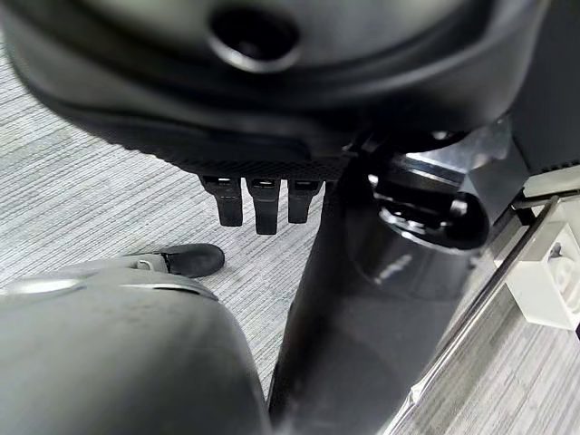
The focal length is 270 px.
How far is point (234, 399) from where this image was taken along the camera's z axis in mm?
88

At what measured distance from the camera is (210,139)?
0.060 m

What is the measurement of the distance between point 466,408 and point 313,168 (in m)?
1.056

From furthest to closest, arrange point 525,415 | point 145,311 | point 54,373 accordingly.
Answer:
1. point 525,415
2. point 145,311
3. point 54,373

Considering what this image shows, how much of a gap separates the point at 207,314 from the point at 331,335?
0.217ft

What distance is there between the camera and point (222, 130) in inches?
2.23

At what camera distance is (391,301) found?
0.060 meters

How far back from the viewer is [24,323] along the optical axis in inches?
3.78

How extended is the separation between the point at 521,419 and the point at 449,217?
1.312 meters

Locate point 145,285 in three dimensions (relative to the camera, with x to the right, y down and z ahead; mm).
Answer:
(-78, 28, 137)

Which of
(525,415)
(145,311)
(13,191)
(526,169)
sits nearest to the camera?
(145,311)

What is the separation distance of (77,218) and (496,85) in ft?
2.109

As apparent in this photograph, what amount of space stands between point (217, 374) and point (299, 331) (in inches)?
1.39

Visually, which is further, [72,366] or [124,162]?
[124,162]

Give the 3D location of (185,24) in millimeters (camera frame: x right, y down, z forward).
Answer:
(-17, -29, 40)

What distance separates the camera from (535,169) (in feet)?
2.486

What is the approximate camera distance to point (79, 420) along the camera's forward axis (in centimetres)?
6.5

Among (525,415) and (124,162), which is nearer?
(124,162)

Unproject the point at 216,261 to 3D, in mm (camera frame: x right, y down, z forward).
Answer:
(-180, 69, 568)

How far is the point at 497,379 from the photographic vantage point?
89.6 centimetres

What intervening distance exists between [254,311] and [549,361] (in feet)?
3.739

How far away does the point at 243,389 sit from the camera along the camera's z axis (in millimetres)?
94

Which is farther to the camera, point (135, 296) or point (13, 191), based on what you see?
point (13, 191)
